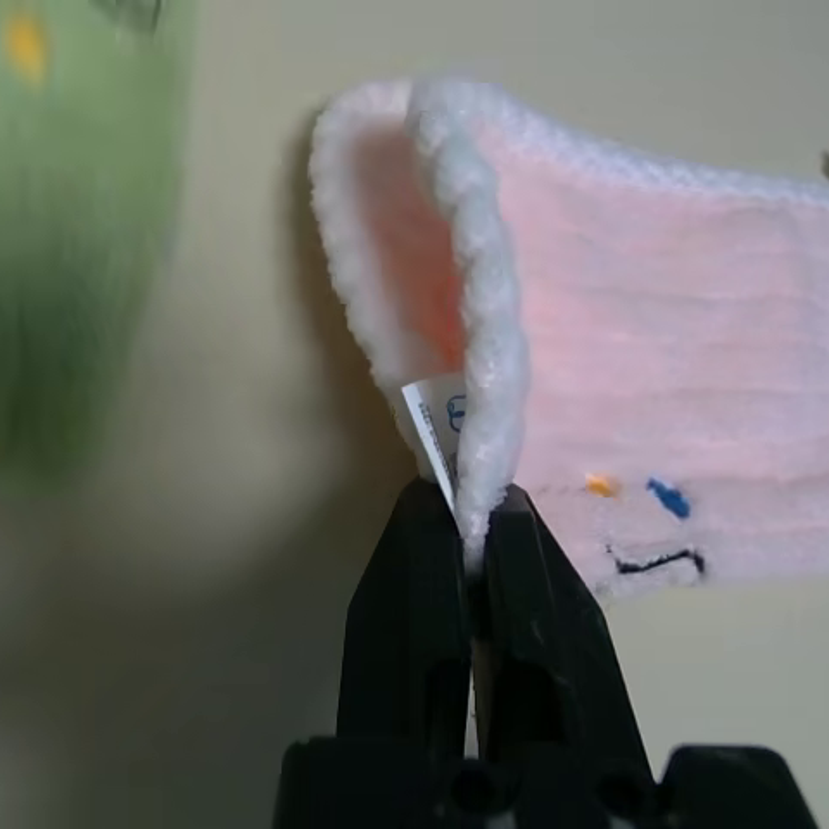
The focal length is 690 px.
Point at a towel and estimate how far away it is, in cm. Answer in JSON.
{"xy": [693, 346], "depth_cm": 16.0}
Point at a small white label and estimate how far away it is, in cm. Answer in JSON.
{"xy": [436, 401], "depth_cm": 11.3}
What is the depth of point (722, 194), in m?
0.172
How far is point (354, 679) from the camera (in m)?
0.076
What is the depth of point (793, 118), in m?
0.244
